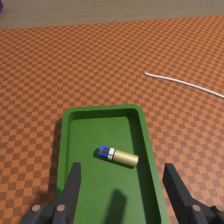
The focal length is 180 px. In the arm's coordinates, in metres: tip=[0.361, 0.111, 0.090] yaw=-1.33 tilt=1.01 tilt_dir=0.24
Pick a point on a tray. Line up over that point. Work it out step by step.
Tray: pixel (107, 177)
Going straight down, the gripper lands at: (118, 188)
Error right in the image ≈ -0.014 m
Error up in the image ≈ 0.012 m
Image right, in the arm's axes = (cos(yaw), sin(yaw)) = (cos(-1.33), sin(-1.33)) = (0.238, -0.971)
Image up, in the arm's axes = (-sin(yaw), cos(yaw)) = (0.971, 0.238)
Move = error right * image right + error up * image up = -0.014 * (0.238, -0.971) + 0.012 * (0.971, 0.238) = (0.008, 0.016) m
Target = tip + move = (0.361, 0.111) + (0.008, 0.016) = (0.369, 0.127) m
Length of the move = sqrt(0.008^2 + 0.016^2) = 0.018 m
Lined up before the move (within 0.02 m)? 0.018 < 0.02, so yes
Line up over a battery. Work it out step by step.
Battery: pixel (118, 156)
Going straight down, the gripper lands at: (118, 188)
Error right in the image ≈ 0.000 m
Error up in the image ≈ 0.034 m
Image right, in the arm's axes = (cos(yaw), sin(yaw)) = (cos(-1.33), sin(-1.33)) = (0.238, -0.971)
Image up, in the arm's axes = (-sin(yaw), cos(yaw)) = (0.971, 0.238)
Move = error right * image right + error up * image up = 0.000 * (0.238, -0.971) + 0.034 * (0.971, 0.238) = (0.033, 0.008) m
Target = tip + move = (0.361, 0.111) + (0.033, 0.008) = (0.394, 0.119) m
Length of the move = sqrt(0.033^2 + 0.008^2) = 0.034 m
Lined up before the move (within 0.02 m)? 0.034 >= 0.02, so no
